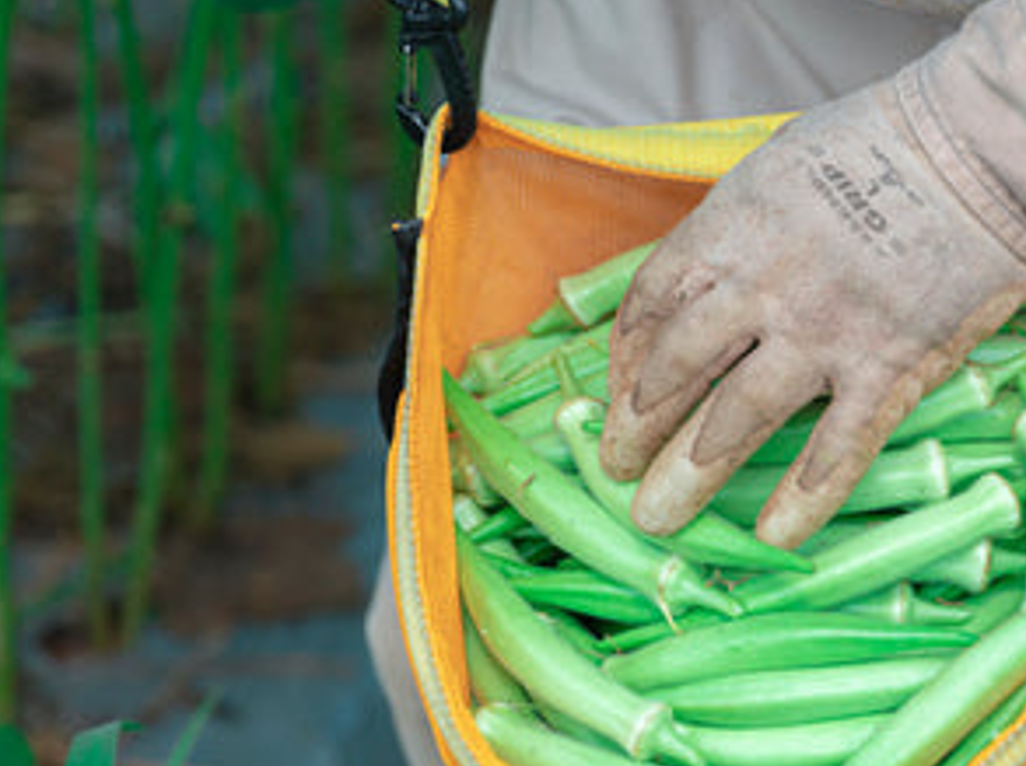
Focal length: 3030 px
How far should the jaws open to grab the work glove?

10.1 centimetres.

